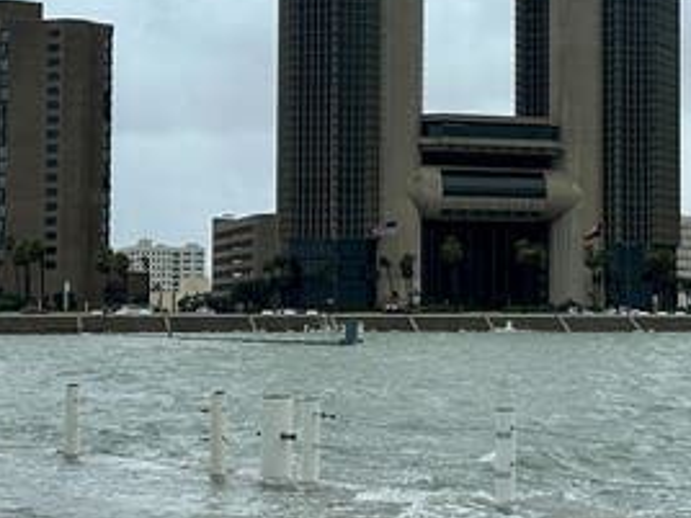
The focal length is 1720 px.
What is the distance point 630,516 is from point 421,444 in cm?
1826

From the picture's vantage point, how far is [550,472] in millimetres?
36392

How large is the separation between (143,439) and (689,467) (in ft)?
50.8

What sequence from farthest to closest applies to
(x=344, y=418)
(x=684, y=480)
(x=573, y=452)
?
(x=344, y=418) > (x=573, y=452) > (x=684, y=480)

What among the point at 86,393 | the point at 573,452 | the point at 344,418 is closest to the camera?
the point at 573,452

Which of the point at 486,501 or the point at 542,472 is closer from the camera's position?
the point at 486,501

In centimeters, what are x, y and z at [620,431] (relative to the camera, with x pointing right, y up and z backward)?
(811, -513, -5042)

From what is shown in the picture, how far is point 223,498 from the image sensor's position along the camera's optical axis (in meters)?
26.9

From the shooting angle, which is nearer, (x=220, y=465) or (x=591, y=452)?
(x=220, y=465)

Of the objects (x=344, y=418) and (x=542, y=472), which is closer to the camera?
(x=542, y=472)

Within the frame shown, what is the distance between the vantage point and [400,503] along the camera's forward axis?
87.1 ft

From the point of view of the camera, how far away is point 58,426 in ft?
170

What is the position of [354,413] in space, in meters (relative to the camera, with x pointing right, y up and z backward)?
(0.34, -5.32, -59.56)

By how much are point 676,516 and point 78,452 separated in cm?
1410

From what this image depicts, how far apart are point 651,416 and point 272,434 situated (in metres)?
32.1

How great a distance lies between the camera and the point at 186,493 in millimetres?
27798

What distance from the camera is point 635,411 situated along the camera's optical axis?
62.2 metres

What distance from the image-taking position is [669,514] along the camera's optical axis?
27336 mm

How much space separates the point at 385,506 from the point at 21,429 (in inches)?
1054

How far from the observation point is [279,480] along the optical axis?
28779 mm

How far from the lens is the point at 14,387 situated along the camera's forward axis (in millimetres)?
80676

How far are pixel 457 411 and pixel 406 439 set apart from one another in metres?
15.1

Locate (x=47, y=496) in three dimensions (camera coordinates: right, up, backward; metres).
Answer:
(-4.56, -3.66, -27.41)
